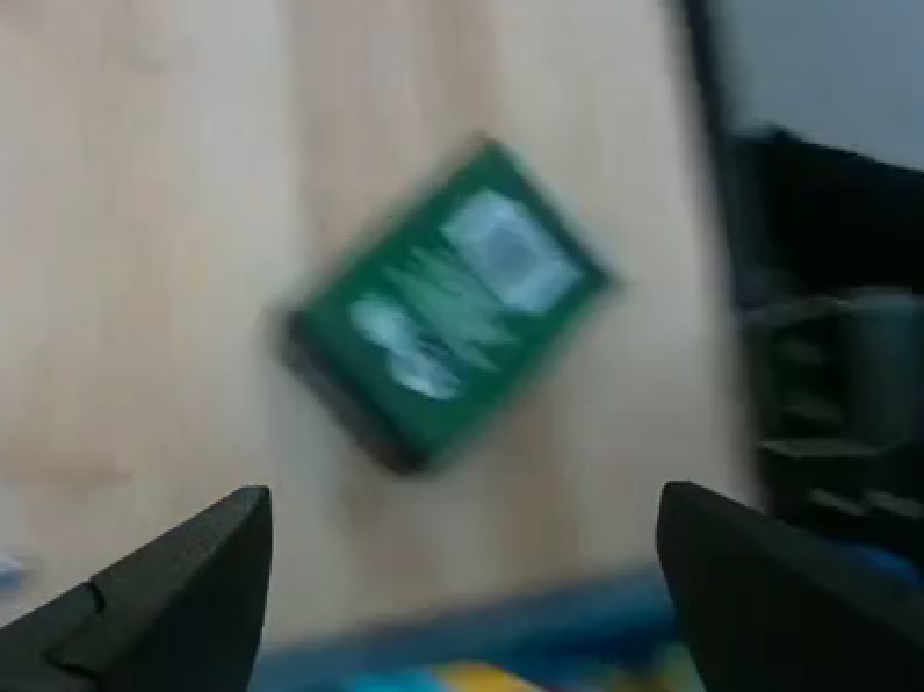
Jaw opening for the blurred tin? Give it in mm. Reply in plain English. -> It's about 56 millimeters across.
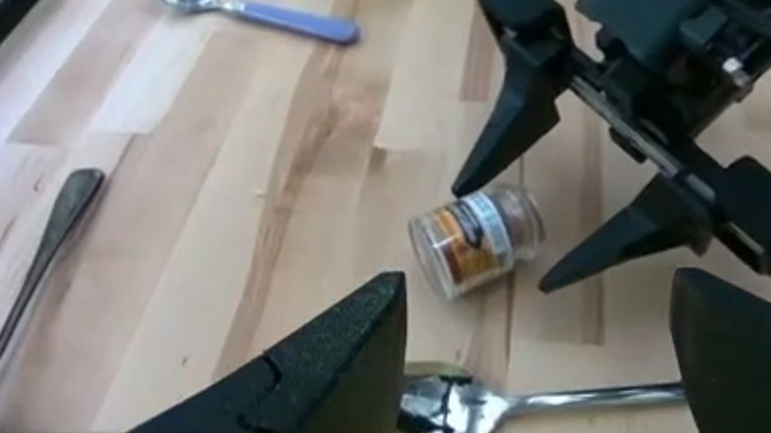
Jaw opening for the jar? Give it in mm. Reply in plain English. -> It's about 40 millimeters across.
